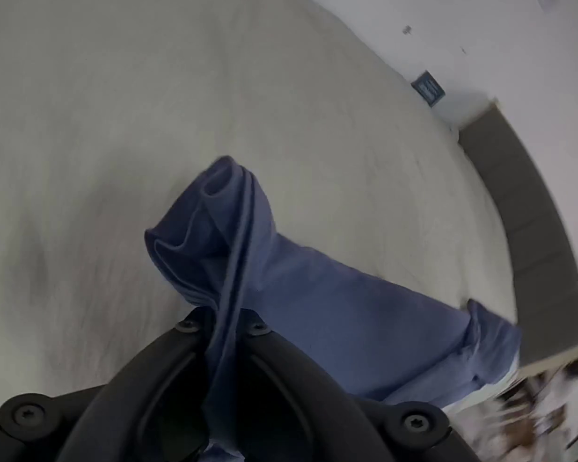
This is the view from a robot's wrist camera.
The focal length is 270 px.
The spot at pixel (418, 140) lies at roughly 60.4cm from the camera.
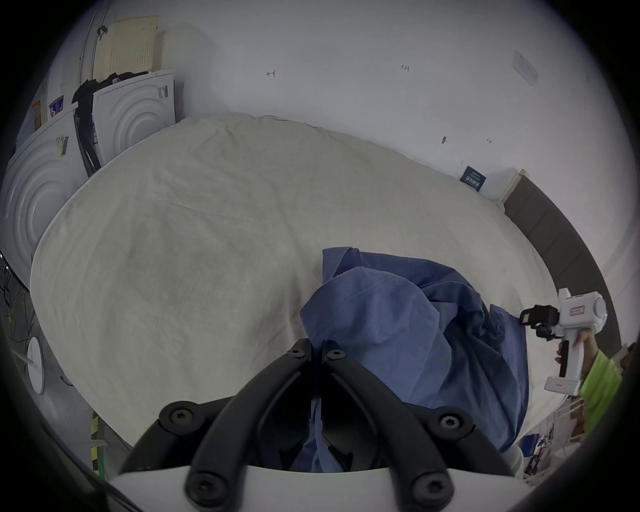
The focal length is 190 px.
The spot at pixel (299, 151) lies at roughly 51.7cm from the camera.
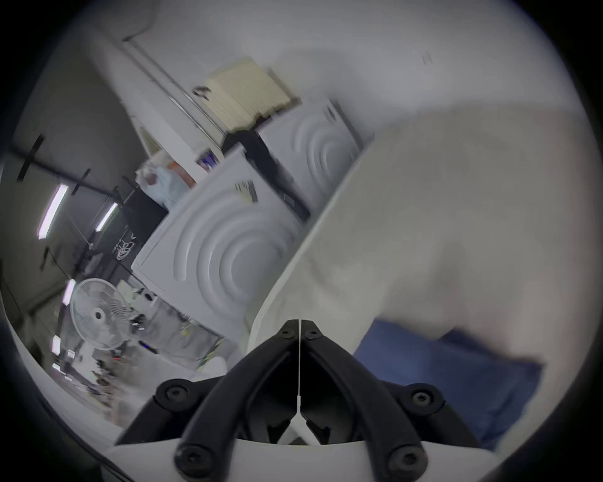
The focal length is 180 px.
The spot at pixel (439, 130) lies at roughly 42.5cm from the camera.
